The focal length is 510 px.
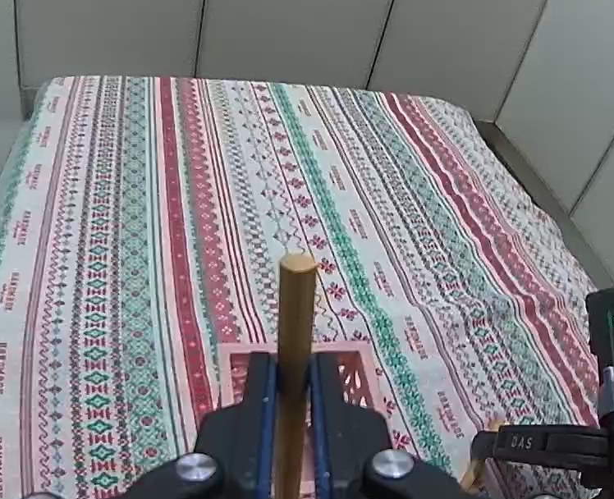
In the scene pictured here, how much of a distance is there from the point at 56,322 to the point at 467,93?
116.1 centimetres

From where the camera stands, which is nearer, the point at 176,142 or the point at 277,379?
the point at 277,379

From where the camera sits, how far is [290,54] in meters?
1.000

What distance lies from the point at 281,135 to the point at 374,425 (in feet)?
1.542

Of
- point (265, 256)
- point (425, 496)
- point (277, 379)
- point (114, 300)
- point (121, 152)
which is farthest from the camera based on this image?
point (121, 152)

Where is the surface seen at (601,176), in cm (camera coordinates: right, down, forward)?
(66.1, -16.3, 98.7)

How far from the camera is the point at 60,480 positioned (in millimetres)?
234

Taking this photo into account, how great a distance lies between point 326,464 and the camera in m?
0.084

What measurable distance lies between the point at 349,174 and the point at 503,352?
0.783 feet

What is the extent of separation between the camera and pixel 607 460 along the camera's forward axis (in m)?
0.200

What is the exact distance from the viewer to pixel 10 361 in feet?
0.900

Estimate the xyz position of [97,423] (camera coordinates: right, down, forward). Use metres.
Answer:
(-0.123, 0.102, 0.267)

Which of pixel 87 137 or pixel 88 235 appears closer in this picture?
pixel 88 235

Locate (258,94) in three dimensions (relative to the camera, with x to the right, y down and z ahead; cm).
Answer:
(-5.9, -18.8, 59.4)

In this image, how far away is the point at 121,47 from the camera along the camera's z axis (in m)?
0.866

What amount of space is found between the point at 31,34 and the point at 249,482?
961 mm

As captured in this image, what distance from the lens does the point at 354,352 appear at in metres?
0.345

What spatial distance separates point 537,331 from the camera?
1.339 ft

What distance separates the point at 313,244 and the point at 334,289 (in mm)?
49

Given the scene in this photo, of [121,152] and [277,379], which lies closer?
[277,379]

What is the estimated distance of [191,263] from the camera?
0.379 metres

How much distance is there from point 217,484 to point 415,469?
1.32 inches

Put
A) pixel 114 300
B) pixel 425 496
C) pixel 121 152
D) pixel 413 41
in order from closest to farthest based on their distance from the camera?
pixel 425 496 < pixel 114 300 < pixel 121 152 < pixel 413 41
